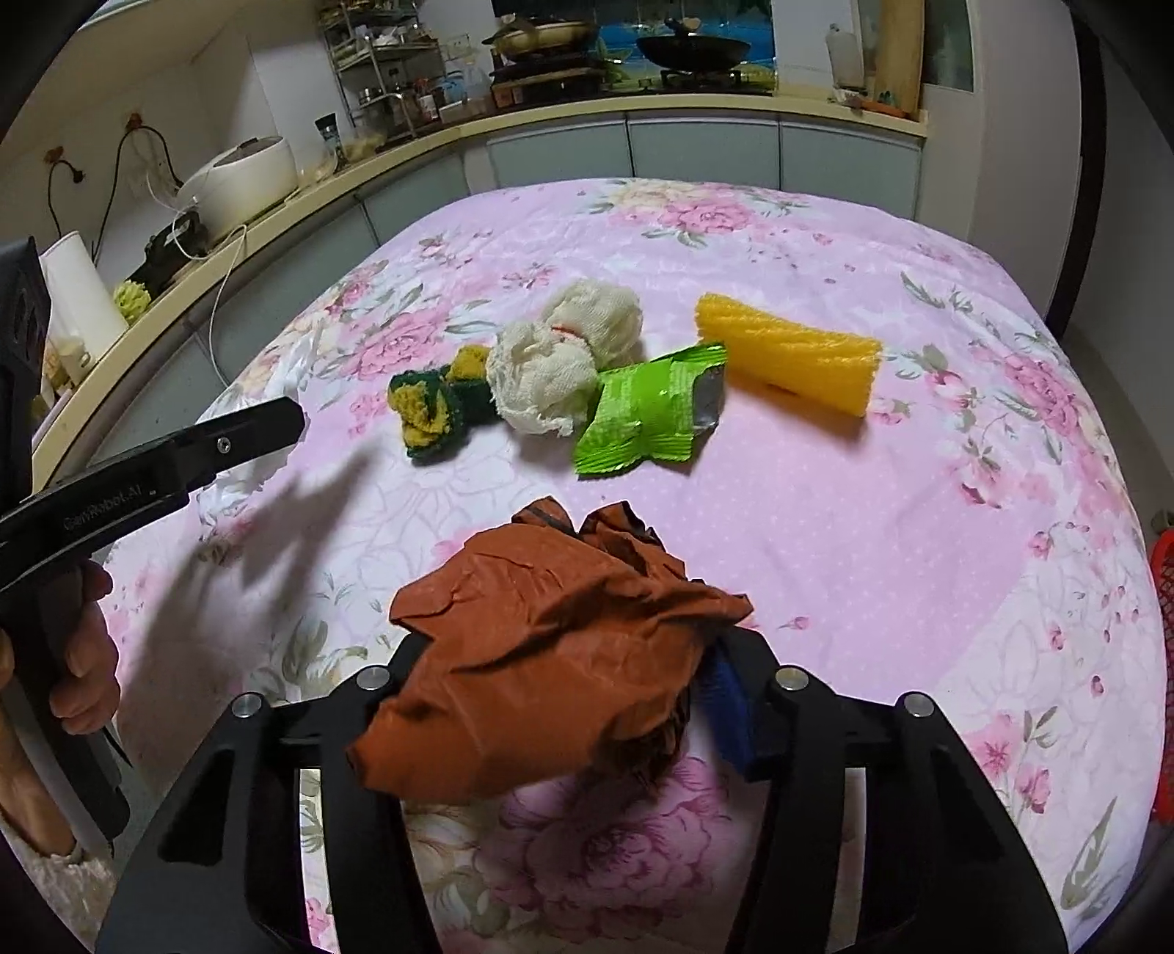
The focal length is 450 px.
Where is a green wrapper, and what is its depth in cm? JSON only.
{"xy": [646, 419], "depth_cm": 15.9}
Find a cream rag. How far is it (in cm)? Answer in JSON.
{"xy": [558, 360], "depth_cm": 16.8}
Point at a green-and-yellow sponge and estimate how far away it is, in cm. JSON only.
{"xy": [437, 412], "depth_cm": 18.3}
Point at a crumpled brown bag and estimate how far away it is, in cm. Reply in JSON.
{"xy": [544, 661], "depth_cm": 7.7}
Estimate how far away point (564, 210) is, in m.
0.369
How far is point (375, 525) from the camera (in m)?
0.173
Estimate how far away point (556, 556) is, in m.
0.094
